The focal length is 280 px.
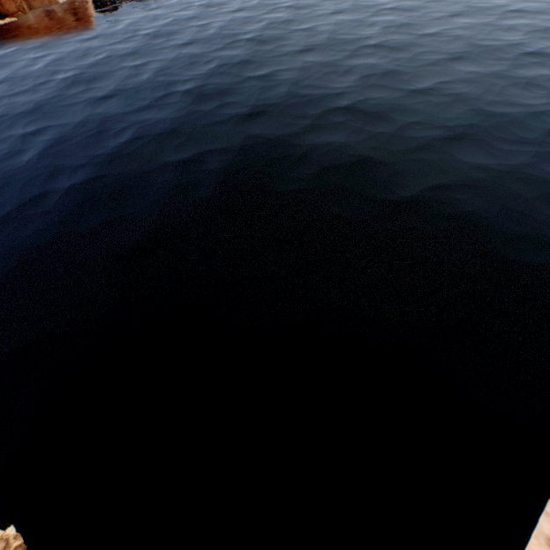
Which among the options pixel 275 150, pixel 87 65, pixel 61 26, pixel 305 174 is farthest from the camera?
pixel 61 26

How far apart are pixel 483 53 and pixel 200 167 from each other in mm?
41062

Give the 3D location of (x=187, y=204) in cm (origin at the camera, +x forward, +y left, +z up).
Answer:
(2250, 696, 557)

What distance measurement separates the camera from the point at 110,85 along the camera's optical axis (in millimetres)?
37878

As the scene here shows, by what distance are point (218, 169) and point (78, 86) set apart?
99.2 ft

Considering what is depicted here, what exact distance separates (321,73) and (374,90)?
7.99m

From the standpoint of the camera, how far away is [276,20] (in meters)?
51.5

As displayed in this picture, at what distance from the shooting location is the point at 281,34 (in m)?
46.6

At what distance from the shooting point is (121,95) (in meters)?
35.7

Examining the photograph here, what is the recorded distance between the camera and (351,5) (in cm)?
5473

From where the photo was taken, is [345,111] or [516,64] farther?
[516,64]

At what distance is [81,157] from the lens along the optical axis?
27.5 metres

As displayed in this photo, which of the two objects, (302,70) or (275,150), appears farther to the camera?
(302,70)

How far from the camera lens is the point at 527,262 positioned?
1743cm

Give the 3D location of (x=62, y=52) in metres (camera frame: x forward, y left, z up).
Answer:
(47.37, 35.61, 37.12)

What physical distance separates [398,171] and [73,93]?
1648 inches

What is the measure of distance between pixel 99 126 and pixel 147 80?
12.2 metres

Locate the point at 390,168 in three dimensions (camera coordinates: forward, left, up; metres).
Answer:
(23.88, -9.75, 8.95)

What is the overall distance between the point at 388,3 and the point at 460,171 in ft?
177

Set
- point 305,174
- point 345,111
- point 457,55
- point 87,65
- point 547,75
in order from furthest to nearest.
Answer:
point 87,65 → point 457,55 → point 547,75 → point 345,111 → point 305,174

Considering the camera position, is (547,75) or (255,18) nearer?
(547,75)

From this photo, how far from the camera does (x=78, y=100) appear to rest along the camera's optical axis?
35.6 m

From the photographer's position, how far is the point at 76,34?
175 ft
